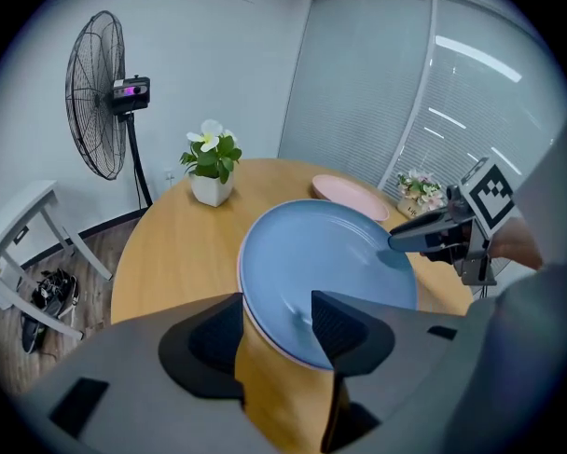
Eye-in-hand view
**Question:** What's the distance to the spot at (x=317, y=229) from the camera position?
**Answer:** approximately 0.191 meters

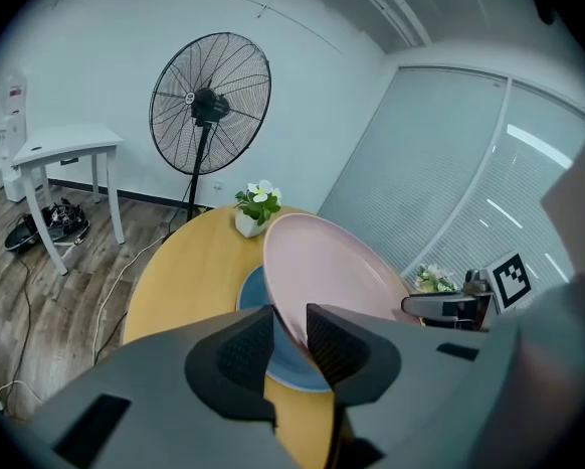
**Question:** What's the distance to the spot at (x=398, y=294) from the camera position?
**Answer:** approximately 0.185 meters

